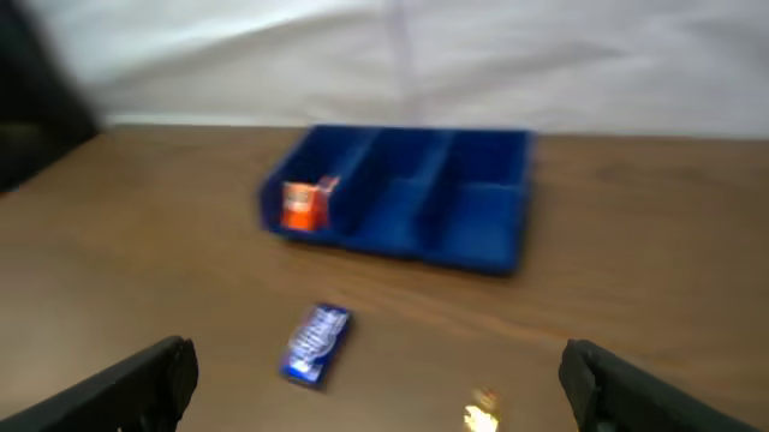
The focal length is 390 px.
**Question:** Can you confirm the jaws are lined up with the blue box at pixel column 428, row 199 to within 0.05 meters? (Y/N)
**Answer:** N

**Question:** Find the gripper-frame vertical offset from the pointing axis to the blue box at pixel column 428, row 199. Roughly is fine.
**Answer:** Shift 0.11 meters down.

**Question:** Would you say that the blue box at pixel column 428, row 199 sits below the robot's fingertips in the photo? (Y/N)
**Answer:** N.

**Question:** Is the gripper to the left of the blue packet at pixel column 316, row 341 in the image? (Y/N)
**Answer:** N

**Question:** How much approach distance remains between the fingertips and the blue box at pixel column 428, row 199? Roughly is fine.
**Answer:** 0.31 meters along the approach axis.

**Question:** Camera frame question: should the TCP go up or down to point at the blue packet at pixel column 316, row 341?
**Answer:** It's down.

